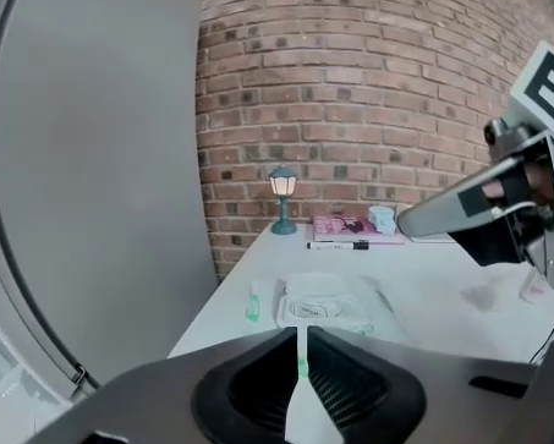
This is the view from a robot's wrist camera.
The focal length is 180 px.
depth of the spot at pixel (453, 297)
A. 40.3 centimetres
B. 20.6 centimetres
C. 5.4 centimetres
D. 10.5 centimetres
B
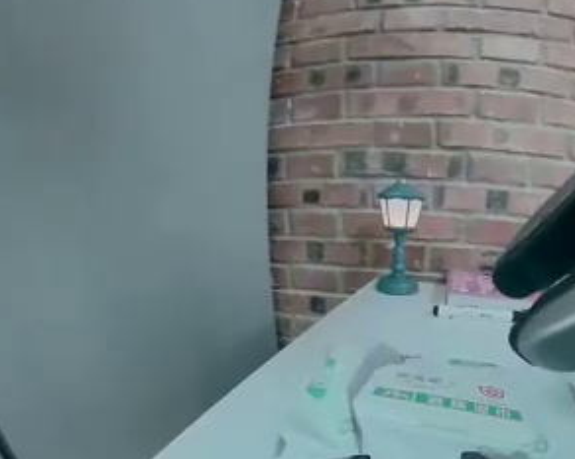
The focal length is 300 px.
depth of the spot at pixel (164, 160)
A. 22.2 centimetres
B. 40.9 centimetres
B
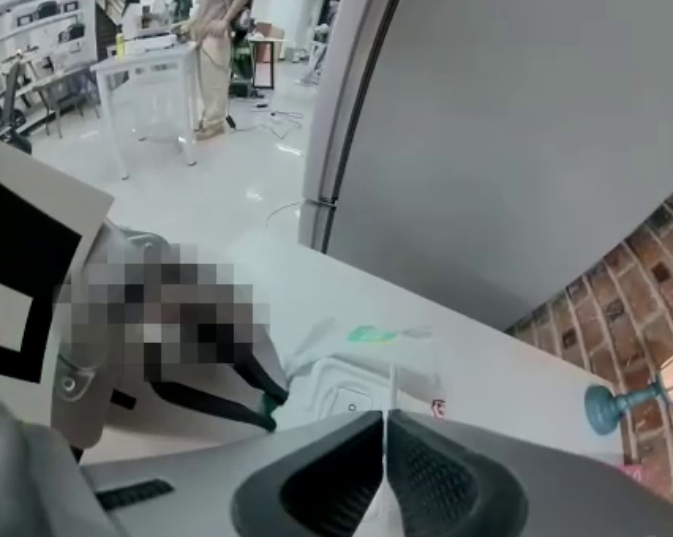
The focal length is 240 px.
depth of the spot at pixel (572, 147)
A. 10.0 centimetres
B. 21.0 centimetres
B
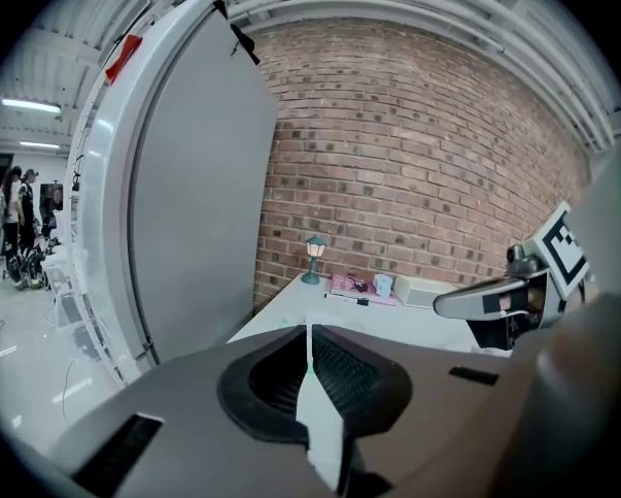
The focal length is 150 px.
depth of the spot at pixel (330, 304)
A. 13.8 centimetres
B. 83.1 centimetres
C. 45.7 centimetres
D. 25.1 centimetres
C
